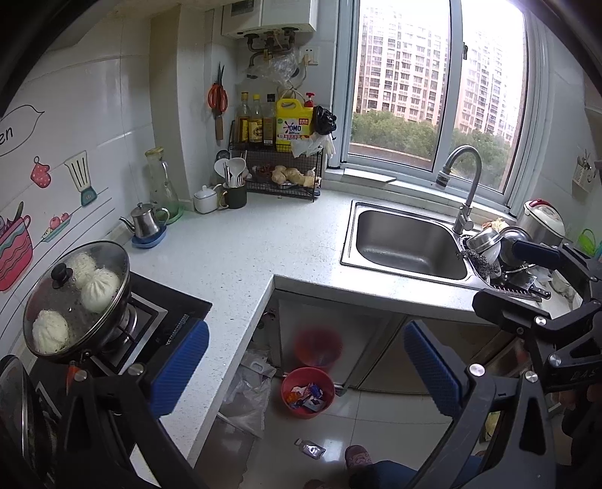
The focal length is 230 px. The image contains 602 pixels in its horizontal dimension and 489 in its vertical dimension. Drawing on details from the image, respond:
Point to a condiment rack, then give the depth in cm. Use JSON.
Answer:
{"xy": [278, 166], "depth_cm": 85.1}

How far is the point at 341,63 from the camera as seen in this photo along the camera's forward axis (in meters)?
0.675

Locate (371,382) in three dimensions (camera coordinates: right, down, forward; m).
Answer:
(0.303, 0.586, 0.901)

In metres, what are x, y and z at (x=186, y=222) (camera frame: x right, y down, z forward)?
(-0.390, -0.101, 0.697)

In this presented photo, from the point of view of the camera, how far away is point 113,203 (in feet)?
1.732

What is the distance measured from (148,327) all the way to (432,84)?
4.129 feet

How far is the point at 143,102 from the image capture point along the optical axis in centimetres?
51.0

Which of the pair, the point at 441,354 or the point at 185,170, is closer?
the point at 441,354

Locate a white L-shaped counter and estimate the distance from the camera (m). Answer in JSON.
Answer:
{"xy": [241, 256], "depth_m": 0.589}

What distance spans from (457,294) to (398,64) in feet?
2.975

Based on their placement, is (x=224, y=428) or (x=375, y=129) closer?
(x=224, y=428)

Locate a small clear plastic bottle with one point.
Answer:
[309, 448]

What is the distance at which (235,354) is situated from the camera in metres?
0.378

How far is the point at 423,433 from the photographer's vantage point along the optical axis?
797 mm

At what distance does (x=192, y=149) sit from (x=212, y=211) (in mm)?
236

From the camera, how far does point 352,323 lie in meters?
0.632

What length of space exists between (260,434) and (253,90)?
1.362m

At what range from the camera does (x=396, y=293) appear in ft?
1.706

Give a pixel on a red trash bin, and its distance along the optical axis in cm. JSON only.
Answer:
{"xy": [307, 392], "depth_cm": 90.7}

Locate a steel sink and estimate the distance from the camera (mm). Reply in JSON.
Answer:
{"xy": [408, 243], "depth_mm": 890}

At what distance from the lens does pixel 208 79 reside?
591mm

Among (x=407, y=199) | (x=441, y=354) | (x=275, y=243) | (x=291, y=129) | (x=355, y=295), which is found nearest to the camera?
(x=441, y=354)
